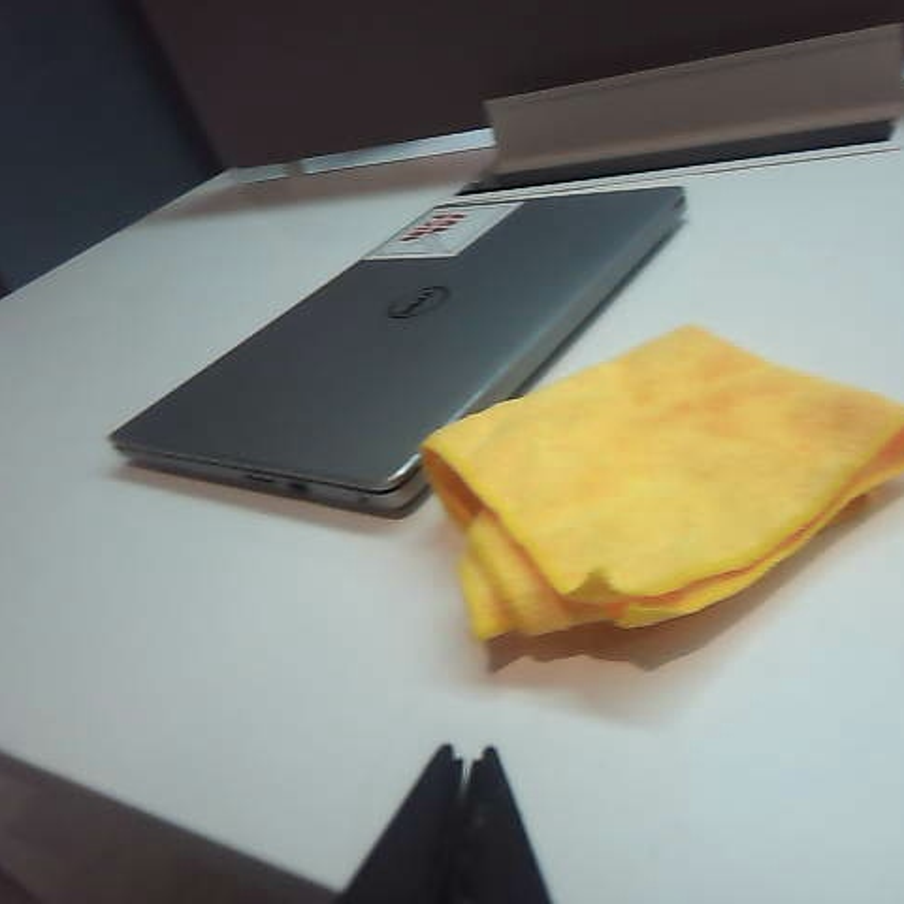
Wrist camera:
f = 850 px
Given the gripper's current pointing direction, how far ahead of the fingertips is the yellow rag in millimeters? Answer in JSON. -> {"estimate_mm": 198}
Before grasping the yellow rag, should you move the gripper right? Answer in JSON. -> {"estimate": true}
